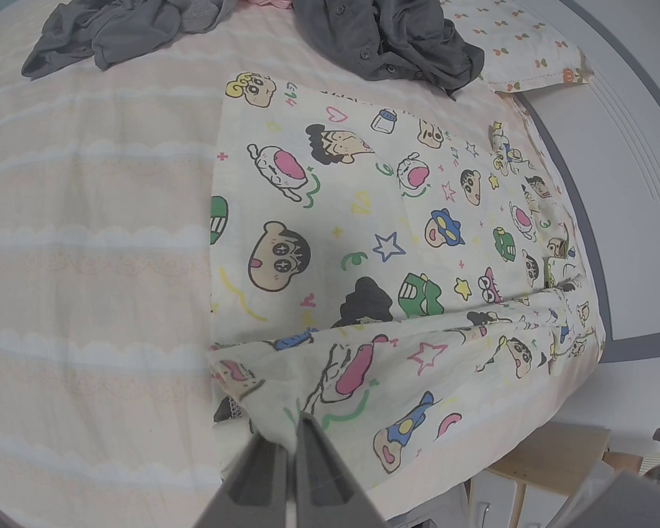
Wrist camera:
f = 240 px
Question: Range to the surface at x=437, y=230? [cm] Reply in plain English.
Answer: The depth is 22.8 centimeters.

Question: distance camera the surface at x=384, y=345
[cm] Reply in plain English.
Answer: I'd say 13.8 centimeters.

Question: For the log: distance between the surface at x=193, y=95 and the surface at x=262, y=210? [cm] Reply in plain English.
Answer: They're about 14.4 centimeters apart.

Question: From the camera's point of view, which is nearer: the surface at x=498, y=391 or the surface at x=446, y=152? Reply in plain English.
Answer: That's the surface at x=498, y=391.

